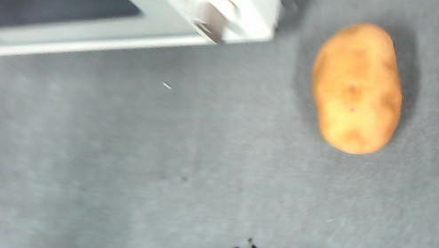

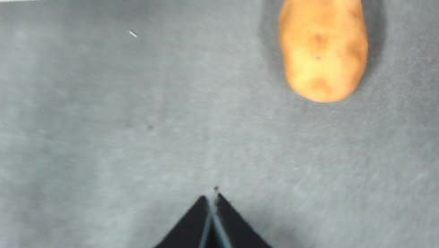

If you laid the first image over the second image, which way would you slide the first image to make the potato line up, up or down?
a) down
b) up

b

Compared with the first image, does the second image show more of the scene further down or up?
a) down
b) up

a

